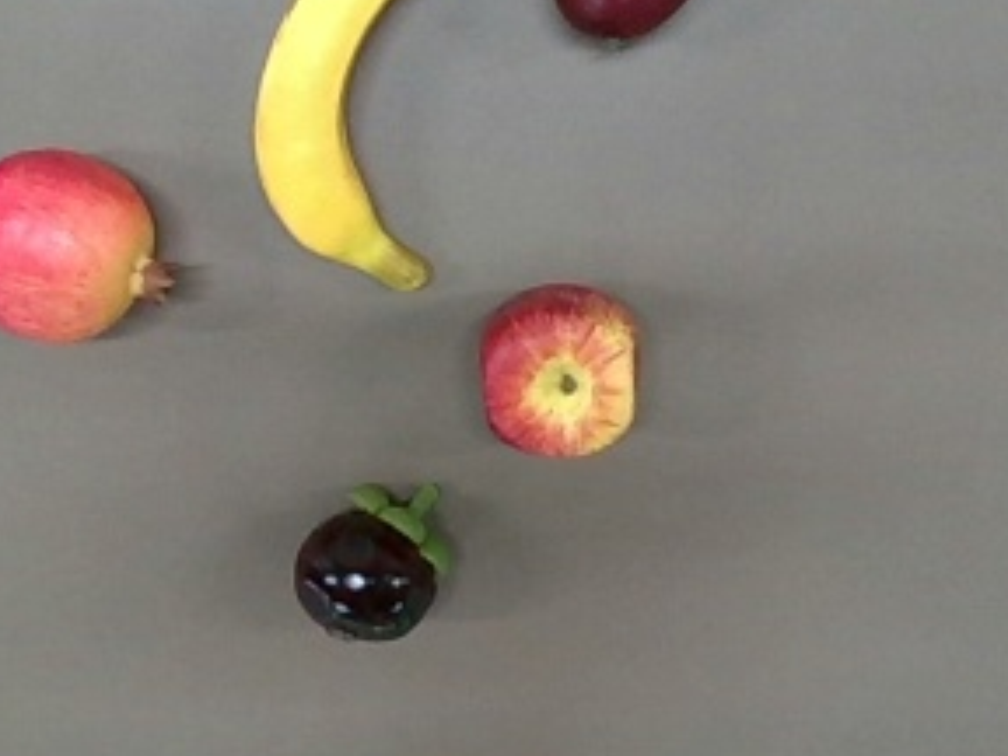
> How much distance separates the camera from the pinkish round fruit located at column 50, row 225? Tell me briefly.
Close to 20.3 inches.
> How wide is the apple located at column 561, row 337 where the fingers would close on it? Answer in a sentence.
It measures about 2.4 inches.
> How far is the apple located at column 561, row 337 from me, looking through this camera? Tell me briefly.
Roughly 21.0 inches.
